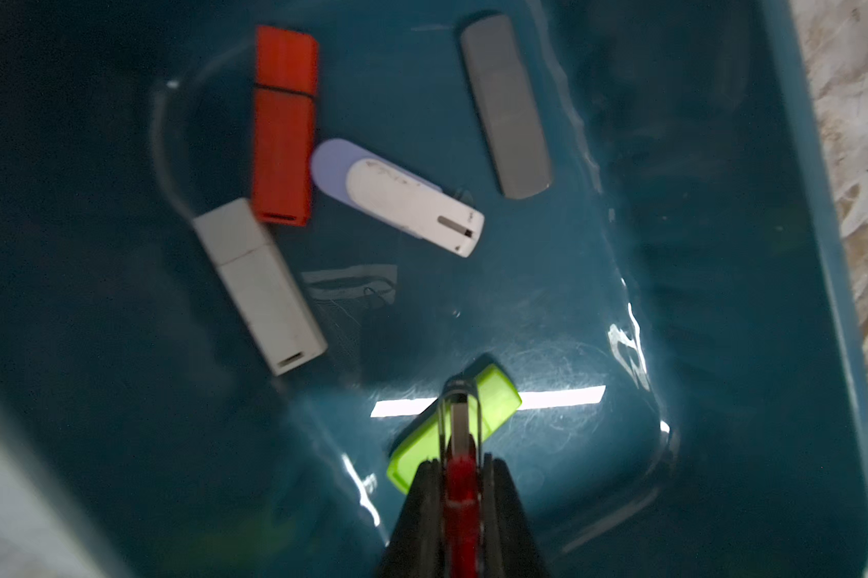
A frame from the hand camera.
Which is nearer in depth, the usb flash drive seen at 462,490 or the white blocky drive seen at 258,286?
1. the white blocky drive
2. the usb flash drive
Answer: 2. the usb flash drive
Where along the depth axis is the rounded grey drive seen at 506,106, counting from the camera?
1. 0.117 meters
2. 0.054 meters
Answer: 1. 0.117 meters
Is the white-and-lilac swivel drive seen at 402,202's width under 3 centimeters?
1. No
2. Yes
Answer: 2. Yes
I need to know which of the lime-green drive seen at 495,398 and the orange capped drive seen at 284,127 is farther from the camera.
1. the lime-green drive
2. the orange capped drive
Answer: 1. the lime-green drive
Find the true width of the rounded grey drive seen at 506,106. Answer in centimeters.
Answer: 2.0 centimeters
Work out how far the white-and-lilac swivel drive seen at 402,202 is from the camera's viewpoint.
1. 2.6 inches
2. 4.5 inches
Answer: 2. 4.5 inches
